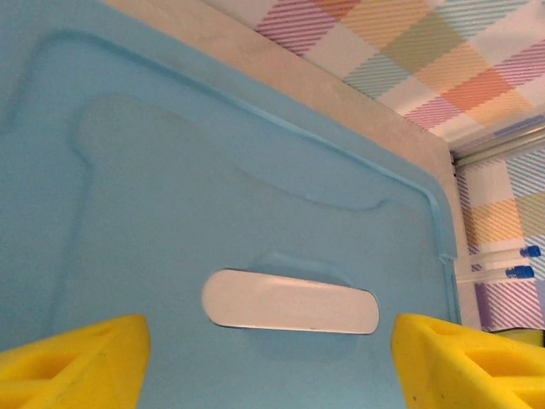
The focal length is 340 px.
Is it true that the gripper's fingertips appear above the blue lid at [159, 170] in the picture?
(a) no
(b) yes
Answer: a
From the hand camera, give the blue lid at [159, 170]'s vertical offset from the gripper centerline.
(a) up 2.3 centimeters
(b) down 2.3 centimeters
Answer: a
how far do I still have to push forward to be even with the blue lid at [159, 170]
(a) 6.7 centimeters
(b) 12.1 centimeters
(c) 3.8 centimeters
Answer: a
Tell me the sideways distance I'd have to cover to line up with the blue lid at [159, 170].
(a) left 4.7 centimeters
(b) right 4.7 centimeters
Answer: a
